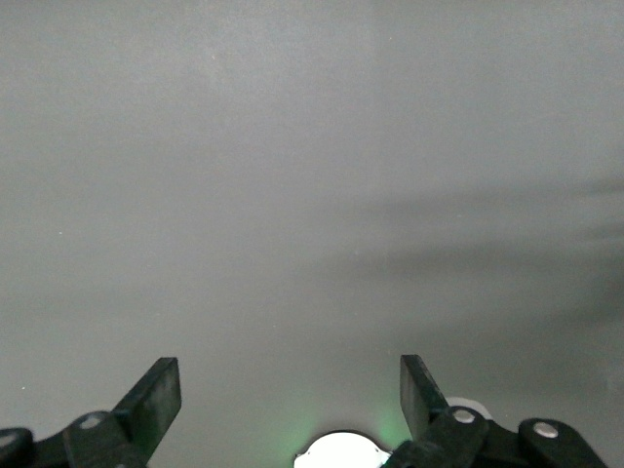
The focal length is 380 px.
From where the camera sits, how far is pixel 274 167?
53.2 centimetres

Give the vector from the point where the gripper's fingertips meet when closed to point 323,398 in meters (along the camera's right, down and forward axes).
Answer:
(0.025, 0.216, 0.491)

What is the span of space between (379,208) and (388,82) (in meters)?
0.168

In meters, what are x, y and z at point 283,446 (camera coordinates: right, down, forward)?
(-0.059, 0.385, 0.696)

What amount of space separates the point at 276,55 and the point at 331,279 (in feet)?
1.062

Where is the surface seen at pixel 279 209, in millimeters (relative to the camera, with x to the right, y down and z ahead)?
(-52, -42, 551)

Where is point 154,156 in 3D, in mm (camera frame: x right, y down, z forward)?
(-228, -116, 535)

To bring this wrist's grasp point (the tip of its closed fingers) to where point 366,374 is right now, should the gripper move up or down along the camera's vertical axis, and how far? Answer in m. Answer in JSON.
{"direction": "down", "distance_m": 0.168}

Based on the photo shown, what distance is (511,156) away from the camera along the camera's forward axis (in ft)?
1.675

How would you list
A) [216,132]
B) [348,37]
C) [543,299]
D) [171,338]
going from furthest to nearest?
[171,338] > [543,299] > [216,132] > [348,37]

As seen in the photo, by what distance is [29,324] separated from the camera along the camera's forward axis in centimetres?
63.7

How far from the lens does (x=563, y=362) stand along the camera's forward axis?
608 mm

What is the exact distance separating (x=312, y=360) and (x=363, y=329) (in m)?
0.103

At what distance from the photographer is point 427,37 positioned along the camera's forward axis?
469 millimetres

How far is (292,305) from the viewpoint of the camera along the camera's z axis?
60.0cm

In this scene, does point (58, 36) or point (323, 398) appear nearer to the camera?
point (58, 36)

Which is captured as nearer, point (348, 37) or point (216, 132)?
point (348, 37)

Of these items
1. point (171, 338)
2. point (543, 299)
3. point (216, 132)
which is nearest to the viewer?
point (216, 132)

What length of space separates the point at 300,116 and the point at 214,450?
2.047ft

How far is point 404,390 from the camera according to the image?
14.6 centimetres

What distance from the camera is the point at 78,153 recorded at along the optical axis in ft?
1.768

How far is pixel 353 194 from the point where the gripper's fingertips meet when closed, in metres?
0.399

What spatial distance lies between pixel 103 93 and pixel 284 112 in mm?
248

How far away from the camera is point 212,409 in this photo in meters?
0.676

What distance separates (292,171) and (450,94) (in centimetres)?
23.2

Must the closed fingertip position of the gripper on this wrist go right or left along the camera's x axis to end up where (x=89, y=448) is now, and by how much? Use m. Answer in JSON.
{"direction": "left", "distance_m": 0.047}

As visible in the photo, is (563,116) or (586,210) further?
(586,210)
